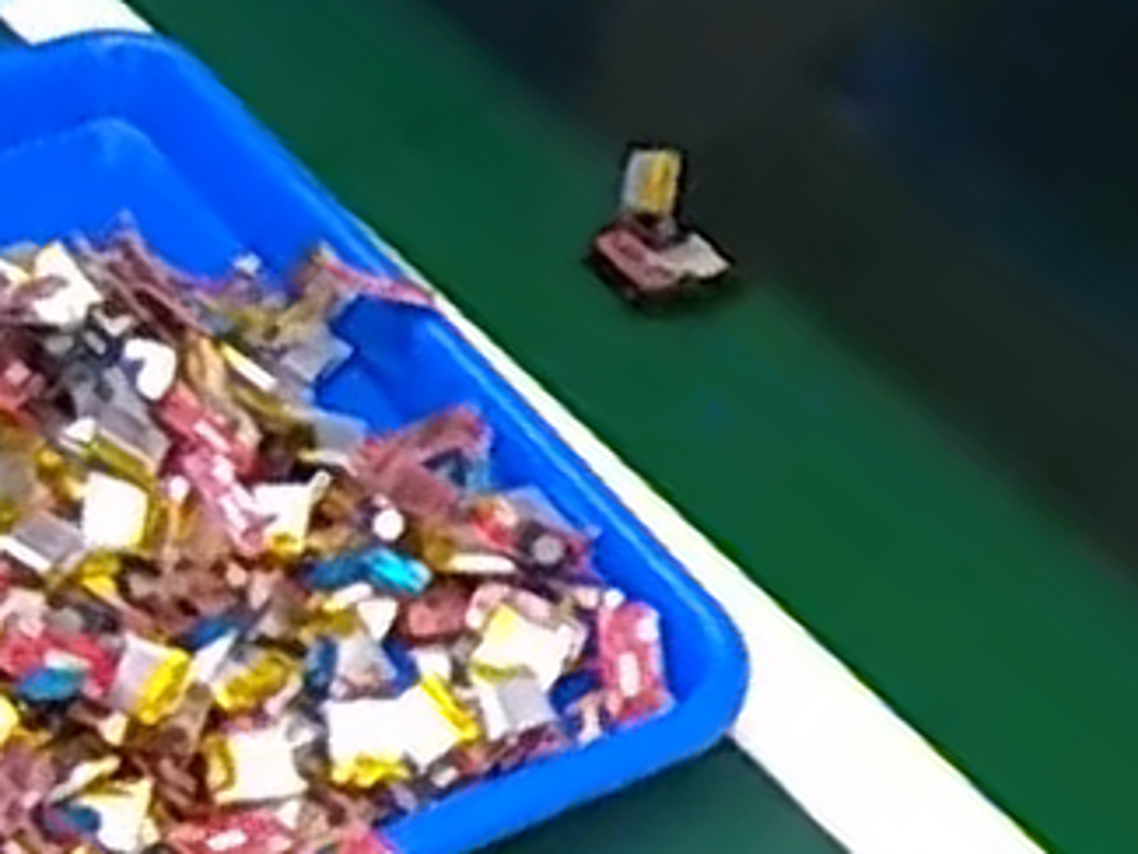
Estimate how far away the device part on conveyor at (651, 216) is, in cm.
75.4
